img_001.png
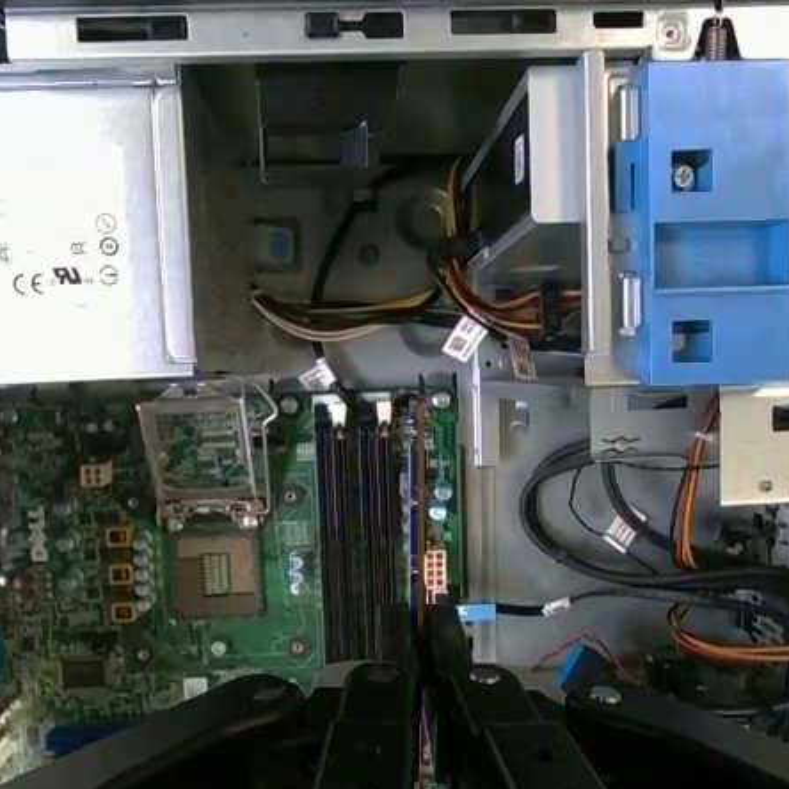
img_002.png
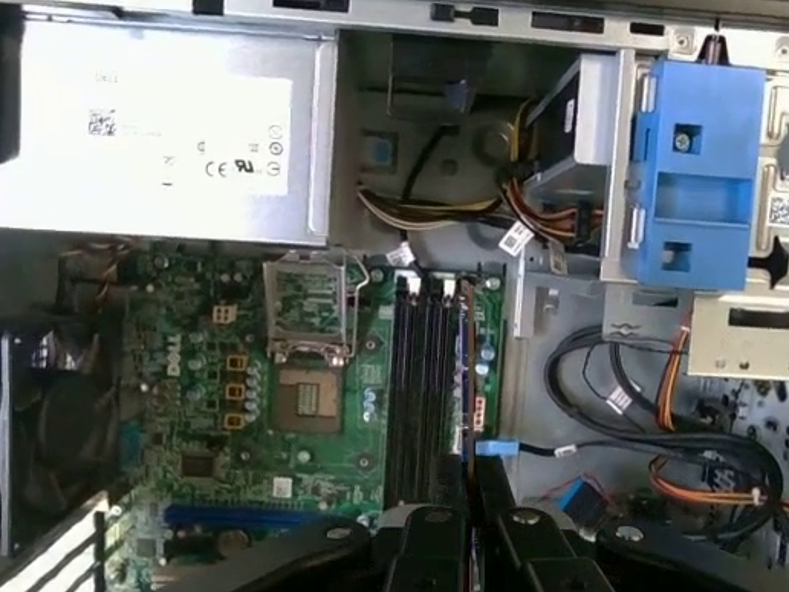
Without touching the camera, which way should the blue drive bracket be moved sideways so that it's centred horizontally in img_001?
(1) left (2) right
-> (1) left
